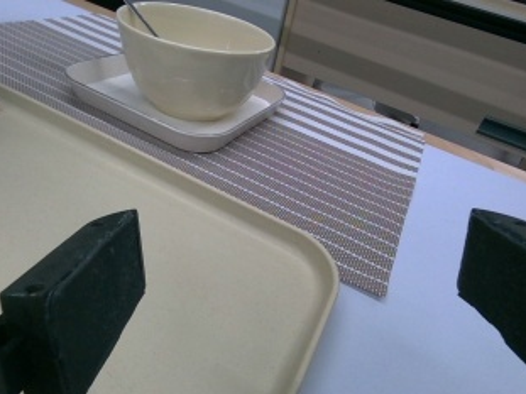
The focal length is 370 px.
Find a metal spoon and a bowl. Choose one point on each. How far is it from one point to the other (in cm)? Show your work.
Metal spoon: pixel (139, 17), depth ≈ 28.9 cm
Bowl: pixel (197, 66), depth ≈ 24.8 cm
Offset across the image ≈ 7.6 cm
Depth offset = 28.9 − 24.8 = 4.1 cm
Straight-line distance = √(offset across the image² + depth offset²) = √(7.6² + 4.1²) = 8.6 cm
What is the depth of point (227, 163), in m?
0.266
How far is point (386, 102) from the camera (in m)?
1.374
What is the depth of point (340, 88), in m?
1.423
